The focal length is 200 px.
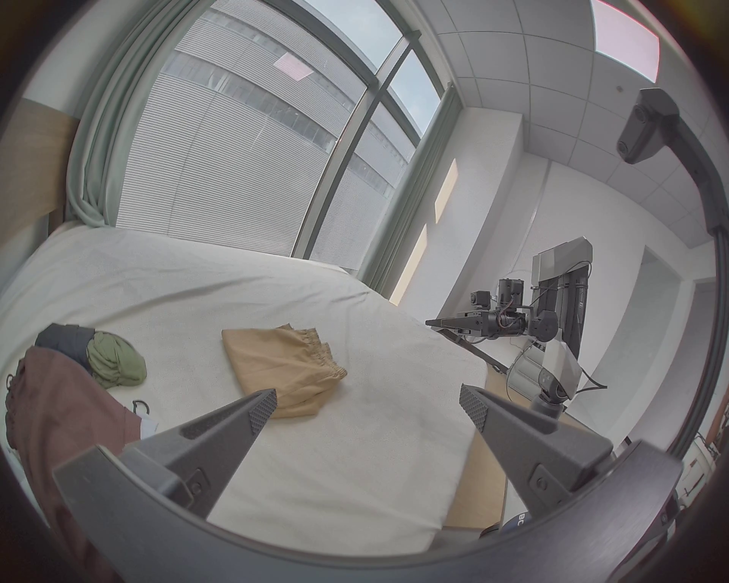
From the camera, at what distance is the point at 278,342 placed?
0.467 m

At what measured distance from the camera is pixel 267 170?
111.4 cm

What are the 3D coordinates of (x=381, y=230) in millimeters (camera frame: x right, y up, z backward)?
(176, 622, -1972)

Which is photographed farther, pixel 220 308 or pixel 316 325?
pixel 316 325

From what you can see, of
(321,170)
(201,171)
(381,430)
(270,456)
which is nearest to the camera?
(270,456)

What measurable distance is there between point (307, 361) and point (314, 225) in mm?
1258

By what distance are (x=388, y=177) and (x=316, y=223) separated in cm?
93.7

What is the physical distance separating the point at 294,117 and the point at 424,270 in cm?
188.1

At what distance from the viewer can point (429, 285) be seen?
6.997 feet

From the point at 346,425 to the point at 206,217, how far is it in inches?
52.61

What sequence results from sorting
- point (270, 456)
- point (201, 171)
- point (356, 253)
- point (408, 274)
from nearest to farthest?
1. point (270, 456)
2. point (201, 171)
3. point (356, 253)
4. point (408, 274)

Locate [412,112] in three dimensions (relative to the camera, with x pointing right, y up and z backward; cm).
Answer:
(51.1, 189.6, -159.8)

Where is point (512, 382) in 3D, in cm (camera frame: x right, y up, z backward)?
(174.0, -107.7, -185.1)

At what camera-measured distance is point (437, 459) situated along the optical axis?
0.345 m

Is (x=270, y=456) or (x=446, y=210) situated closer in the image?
(x=270, y=456)

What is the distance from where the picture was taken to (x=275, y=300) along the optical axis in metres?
0.724

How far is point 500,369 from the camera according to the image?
2222mm

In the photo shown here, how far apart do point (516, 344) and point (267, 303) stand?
2.825m

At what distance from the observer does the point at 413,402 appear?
1.676ft

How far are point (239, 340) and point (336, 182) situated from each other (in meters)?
1.386

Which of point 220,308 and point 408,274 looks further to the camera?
point 408,274

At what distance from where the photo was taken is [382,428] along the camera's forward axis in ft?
1.272

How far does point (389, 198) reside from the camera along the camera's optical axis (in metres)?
1.950
